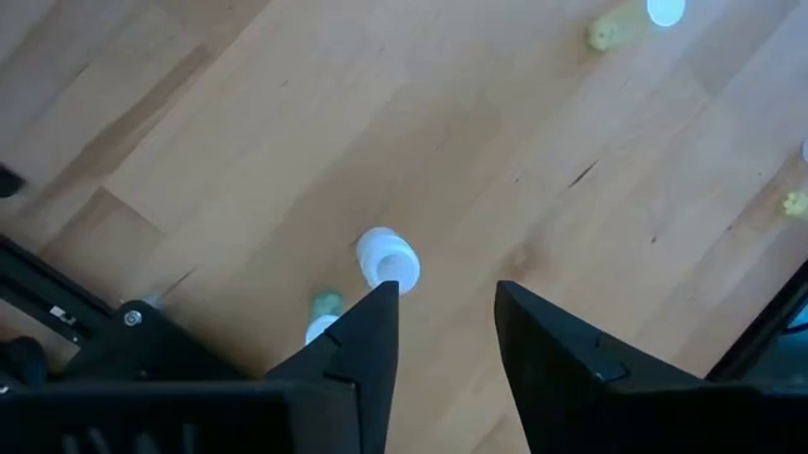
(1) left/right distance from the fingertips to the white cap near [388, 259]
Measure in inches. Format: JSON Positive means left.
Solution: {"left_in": 0.9}
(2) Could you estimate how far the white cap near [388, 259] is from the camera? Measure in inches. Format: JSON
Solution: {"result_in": 9.3}
